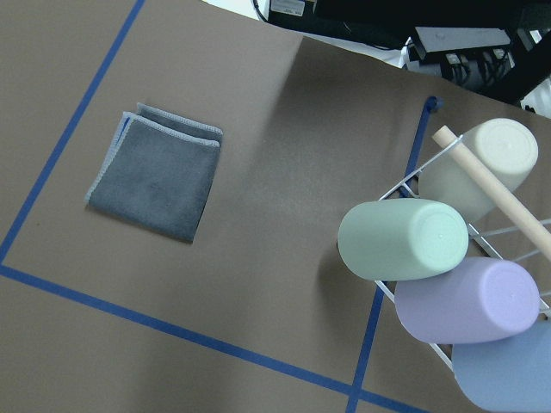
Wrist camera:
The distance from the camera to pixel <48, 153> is 45.5 cm.
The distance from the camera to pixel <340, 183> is 47.5 cm.
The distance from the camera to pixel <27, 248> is 42.5 cm.
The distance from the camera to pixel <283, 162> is 47.6 cm.
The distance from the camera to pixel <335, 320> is 43.2 cm.
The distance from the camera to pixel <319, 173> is 47.6 cm.
